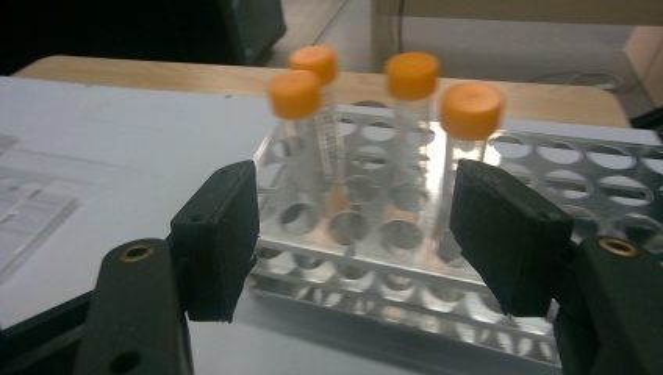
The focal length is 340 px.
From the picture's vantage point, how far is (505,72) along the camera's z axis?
1.649 meters

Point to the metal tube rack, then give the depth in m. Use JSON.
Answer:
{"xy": [582, 174], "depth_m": 0.162}

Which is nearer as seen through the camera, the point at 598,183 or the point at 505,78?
the point at 598,183

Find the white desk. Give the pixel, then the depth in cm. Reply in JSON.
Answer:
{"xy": [118, 141], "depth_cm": 33.8}

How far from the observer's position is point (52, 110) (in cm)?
39.1

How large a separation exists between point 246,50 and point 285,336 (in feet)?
5.307

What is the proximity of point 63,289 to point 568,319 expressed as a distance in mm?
282

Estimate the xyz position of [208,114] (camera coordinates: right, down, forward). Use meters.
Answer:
(-0.129, -0.076, 0.357)

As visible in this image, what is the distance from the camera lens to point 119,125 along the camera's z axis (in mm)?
358

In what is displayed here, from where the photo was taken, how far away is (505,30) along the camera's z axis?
195.3 cm

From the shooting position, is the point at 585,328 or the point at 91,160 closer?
the point at 585,328

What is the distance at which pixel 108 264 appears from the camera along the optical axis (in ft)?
0.214

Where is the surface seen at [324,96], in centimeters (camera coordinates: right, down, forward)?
(-0.3, -4.1, 15.4)

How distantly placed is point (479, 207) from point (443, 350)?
12.5 cm

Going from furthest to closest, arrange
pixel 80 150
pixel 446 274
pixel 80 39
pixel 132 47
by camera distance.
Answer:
pixel 132 47, pixel 80 39, pixel 80 150, pixel 446 274

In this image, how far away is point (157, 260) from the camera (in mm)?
67

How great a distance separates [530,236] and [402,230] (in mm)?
77

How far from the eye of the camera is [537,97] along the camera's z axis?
1.186 ft

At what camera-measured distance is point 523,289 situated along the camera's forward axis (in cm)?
7.6
